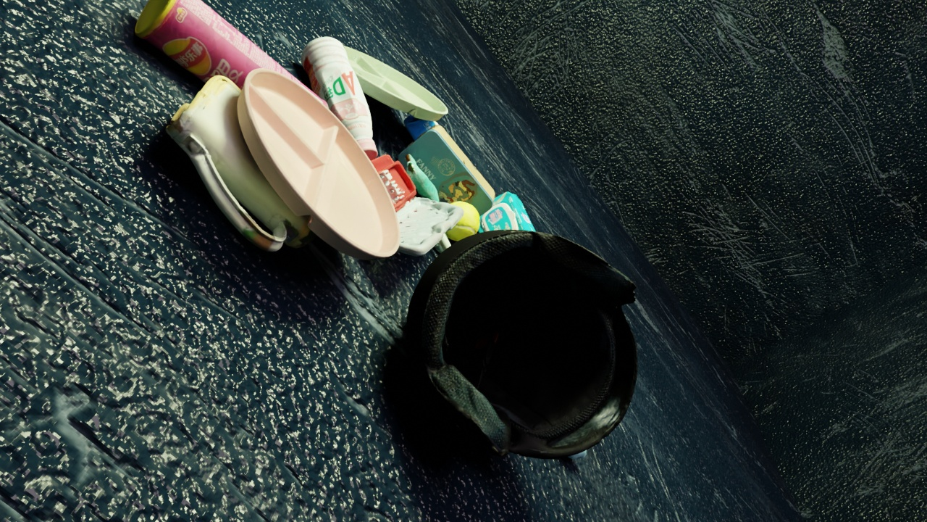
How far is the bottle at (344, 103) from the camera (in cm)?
95.7
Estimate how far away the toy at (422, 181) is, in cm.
107.5
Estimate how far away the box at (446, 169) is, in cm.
113.0
